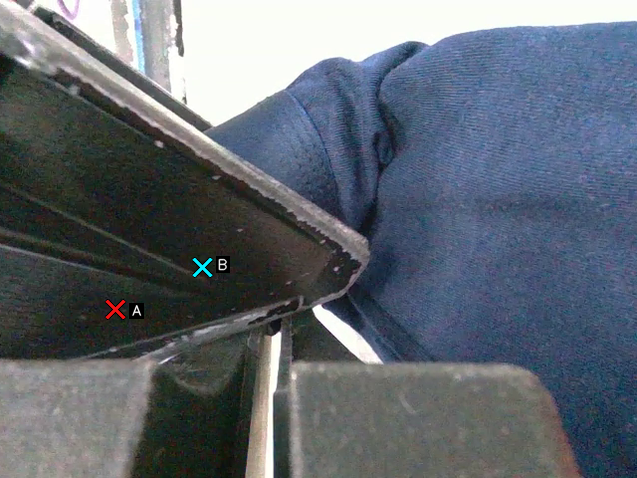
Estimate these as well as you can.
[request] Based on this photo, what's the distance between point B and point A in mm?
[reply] 17
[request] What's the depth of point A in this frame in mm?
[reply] 77
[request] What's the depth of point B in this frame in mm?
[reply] 80
